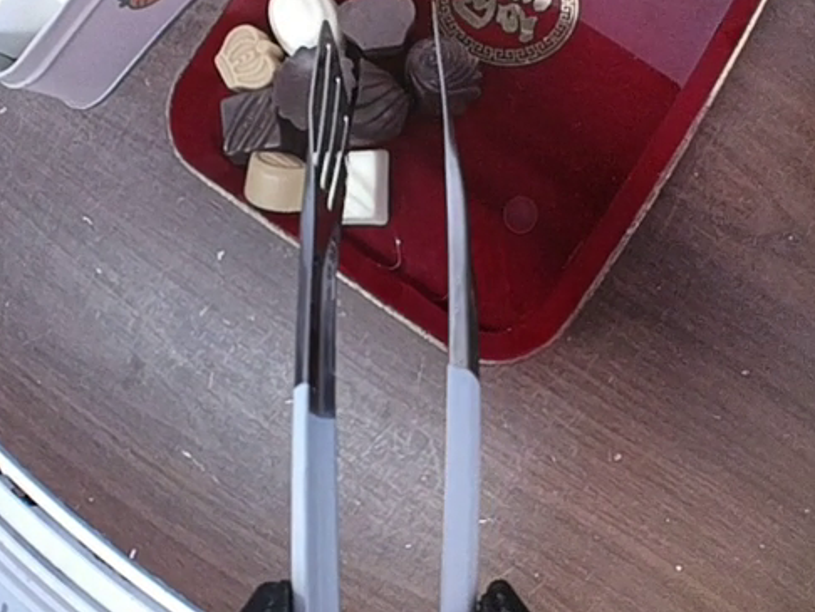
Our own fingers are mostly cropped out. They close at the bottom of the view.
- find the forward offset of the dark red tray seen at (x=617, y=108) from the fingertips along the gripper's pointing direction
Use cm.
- 13.6 cm
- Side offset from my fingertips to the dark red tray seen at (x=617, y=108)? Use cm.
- right 8.6 cm
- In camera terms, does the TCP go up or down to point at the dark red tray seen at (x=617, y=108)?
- up
